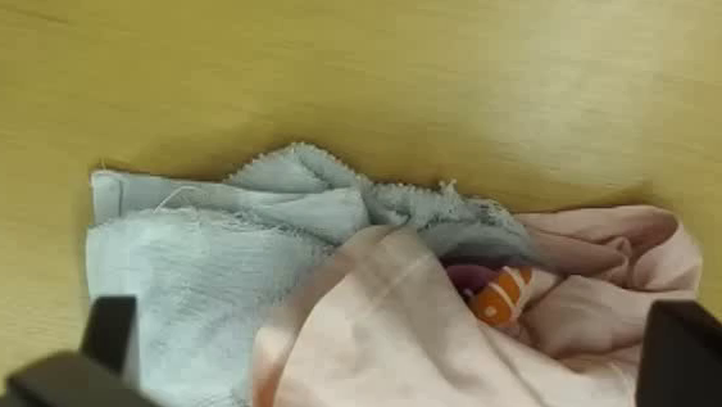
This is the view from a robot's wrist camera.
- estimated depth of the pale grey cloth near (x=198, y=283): 51 cm
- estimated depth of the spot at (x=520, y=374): 48 cm
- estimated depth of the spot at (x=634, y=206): 52 cm
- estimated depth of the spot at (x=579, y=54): 48 cm
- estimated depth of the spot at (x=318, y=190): 49 cm
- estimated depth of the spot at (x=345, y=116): 49 cm
